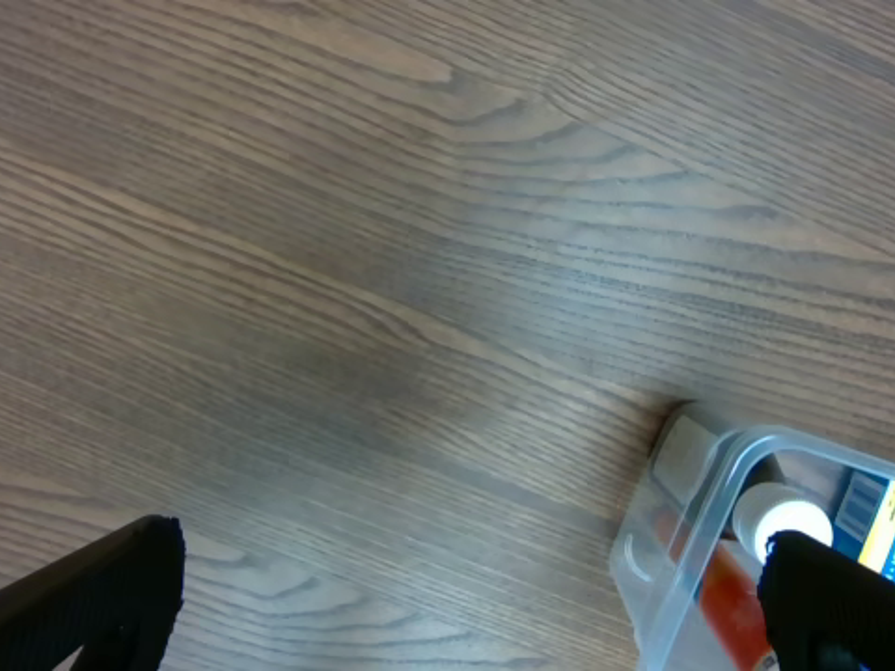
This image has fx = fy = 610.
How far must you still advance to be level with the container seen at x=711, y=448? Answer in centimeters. About 14.3 centimeters.
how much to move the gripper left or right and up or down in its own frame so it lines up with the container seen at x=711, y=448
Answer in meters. Go 0.104 meters right and 0.086 meters down.
